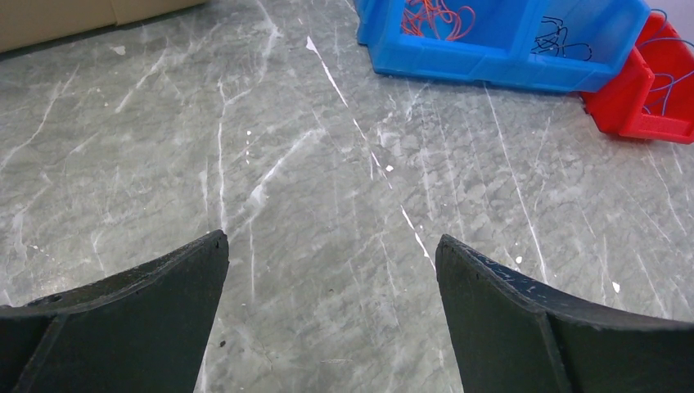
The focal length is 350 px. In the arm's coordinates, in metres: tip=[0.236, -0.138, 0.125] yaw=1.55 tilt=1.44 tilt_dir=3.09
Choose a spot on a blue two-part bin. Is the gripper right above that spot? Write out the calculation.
Blue two-part bin: pixel (490, 56)
Spot straight below the gripper: (291, 307)
Error right in the picture ~ 0.171 m
Error up in the picture ~ 0.252 m
Picture right, in the arm's axes = (cos(yaw), sin(yaw)) = (cos(1.55), sin(1.55)) = (0.021, 1.000)
Picture up, in the arm's axes = (-sin(yaw), cos(yaw)) = (-1.000, 0.021)
Move = error right * picture right + error up * picture up = 0.171 * (0.021, 1.000) + 0.252 * (-1.000, 0.021) = (-0.248, 0.176) m
Target = tip + move = (0.236, -0.138) + (-0.248, 0.176) = (-0.012, 0.038) m
Length of the move = sqrt((-0.248)**2 + 0.176**2) = 0.304 m
Lined up (within 0.02 m)? 0.304 >= 0.02, so no
